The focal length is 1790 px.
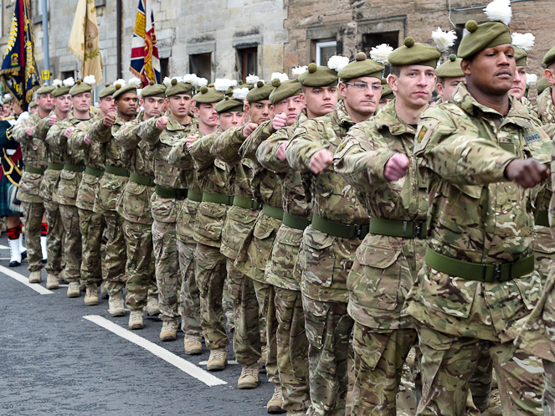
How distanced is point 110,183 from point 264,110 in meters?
6.20

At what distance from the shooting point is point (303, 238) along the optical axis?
10.3 meters

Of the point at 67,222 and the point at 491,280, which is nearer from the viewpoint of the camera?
the point at 491,280

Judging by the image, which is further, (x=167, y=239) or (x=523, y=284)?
(x=167, y=239)

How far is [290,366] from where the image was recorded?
36.8 feet

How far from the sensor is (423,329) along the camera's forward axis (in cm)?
779

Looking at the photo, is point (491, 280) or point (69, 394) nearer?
point (491, 280)

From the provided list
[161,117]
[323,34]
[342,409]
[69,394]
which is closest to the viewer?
[342,409]

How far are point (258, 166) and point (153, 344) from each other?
13.2 ft

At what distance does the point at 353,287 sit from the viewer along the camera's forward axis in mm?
8999

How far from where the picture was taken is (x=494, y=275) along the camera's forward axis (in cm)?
744

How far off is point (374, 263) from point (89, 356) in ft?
21.2

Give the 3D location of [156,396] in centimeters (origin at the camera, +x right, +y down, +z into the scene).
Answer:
(-85, 132, 1247)

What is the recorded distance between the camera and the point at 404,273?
876 cm

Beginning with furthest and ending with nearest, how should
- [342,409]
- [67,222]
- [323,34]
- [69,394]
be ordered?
[323,34] → [67,222] → [69,394] → [342,409]

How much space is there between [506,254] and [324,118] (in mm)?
3078

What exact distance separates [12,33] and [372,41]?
20.4 feet

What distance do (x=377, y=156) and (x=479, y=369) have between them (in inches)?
43.6

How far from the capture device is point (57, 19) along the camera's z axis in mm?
55465

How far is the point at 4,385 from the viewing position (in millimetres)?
13047

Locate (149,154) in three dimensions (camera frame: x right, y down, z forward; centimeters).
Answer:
(-126, -53, 1758)

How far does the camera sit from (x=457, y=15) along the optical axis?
26896 millimetres

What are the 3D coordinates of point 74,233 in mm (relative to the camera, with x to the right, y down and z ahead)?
(-2391, 296, 21088)
